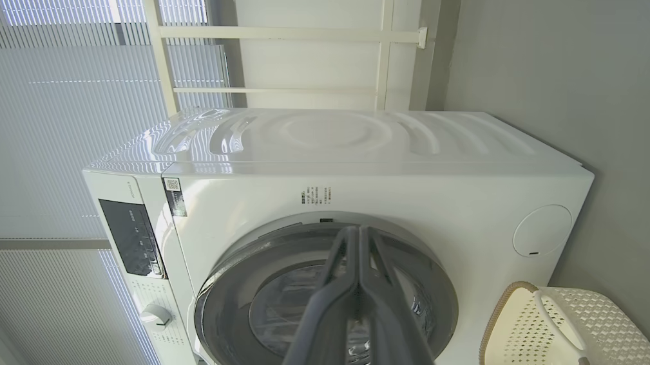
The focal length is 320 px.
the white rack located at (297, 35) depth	102.8 cm.
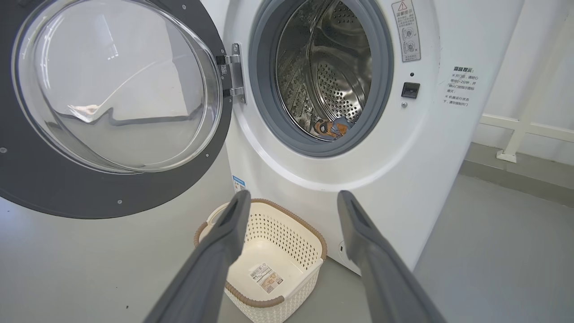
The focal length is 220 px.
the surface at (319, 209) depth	49.7 cm.
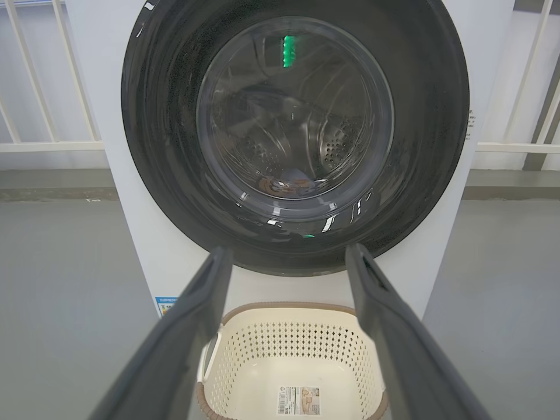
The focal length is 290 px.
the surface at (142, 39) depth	32.7 cm.
